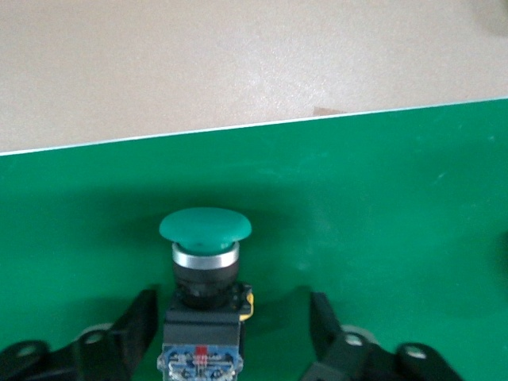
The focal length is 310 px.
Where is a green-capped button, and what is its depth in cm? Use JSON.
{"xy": [203, 230], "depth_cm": 13.5}
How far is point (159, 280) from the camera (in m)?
0.15
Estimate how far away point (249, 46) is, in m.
0.20
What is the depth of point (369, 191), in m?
0.15
